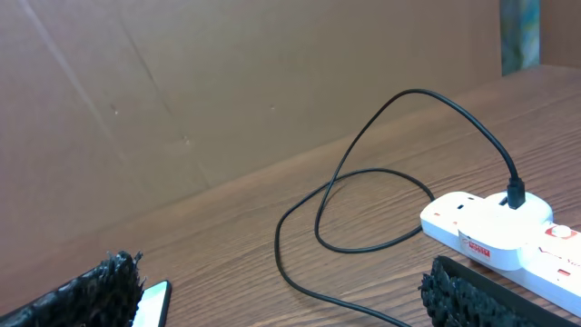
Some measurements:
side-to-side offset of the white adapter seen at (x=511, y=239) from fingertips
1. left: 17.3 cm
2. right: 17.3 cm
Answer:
2
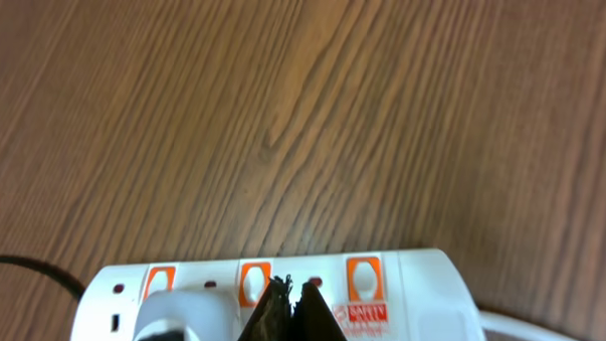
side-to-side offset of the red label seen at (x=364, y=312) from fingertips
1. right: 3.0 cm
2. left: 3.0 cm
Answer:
1
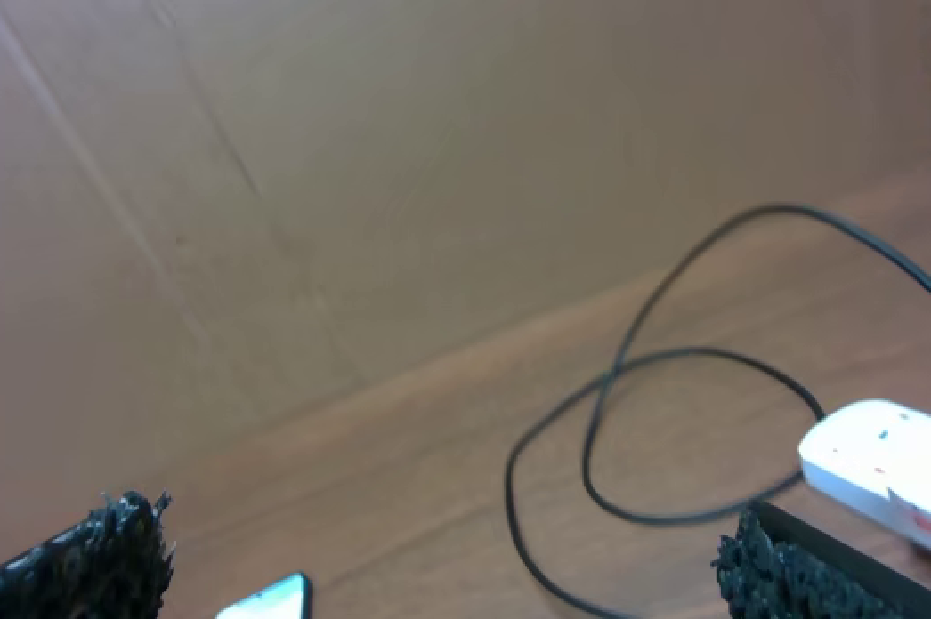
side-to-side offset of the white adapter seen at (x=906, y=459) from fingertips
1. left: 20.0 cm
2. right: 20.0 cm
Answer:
2
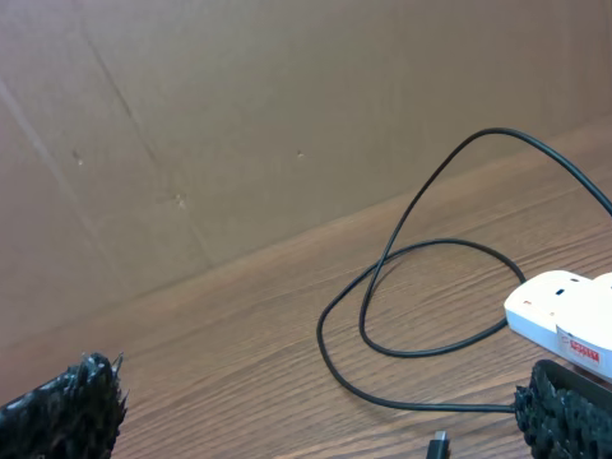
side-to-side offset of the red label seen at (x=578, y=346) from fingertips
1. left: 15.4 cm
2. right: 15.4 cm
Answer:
2
